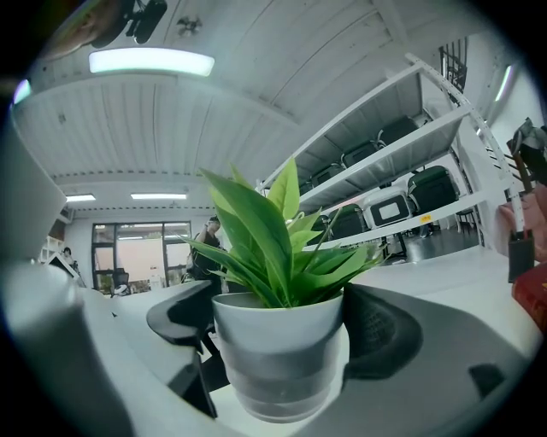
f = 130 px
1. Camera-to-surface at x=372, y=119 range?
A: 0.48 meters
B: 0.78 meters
B
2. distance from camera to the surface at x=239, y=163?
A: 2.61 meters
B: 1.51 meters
A
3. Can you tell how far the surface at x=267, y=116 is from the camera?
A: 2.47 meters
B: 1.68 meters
B
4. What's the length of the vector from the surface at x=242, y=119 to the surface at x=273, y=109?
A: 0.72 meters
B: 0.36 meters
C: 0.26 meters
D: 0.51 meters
D
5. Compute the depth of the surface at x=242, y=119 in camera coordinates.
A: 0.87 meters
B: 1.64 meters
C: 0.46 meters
B
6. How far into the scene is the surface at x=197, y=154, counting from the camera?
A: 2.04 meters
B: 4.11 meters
A
